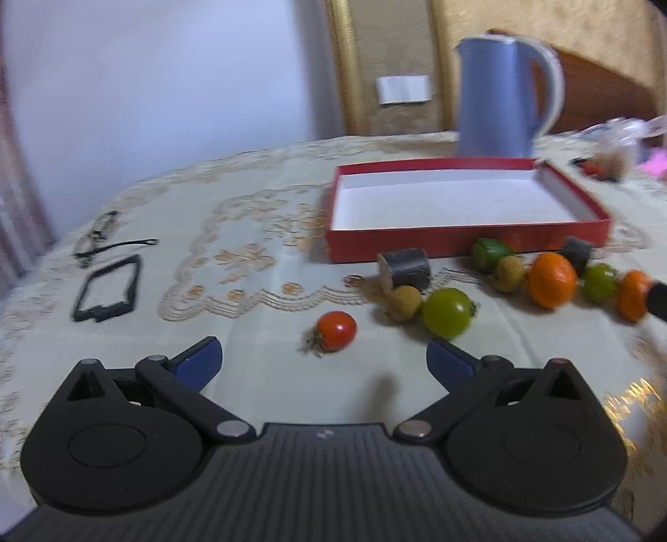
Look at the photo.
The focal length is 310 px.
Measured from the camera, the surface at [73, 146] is 80cm away.
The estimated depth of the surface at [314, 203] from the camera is 41cm.
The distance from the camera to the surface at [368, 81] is 84cm.
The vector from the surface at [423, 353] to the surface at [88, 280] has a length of 40cm.
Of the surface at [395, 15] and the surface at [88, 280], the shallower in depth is the surface at [88, 280].
